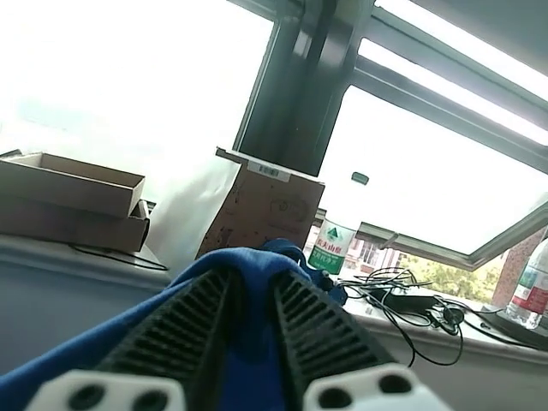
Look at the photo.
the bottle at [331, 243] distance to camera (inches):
27.0
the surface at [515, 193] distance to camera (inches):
48.2
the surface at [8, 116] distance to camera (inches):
30.2
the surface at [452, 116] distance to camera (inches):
39.3
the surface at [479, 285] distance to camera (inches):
52.9
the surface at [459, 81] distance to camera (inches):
37.1
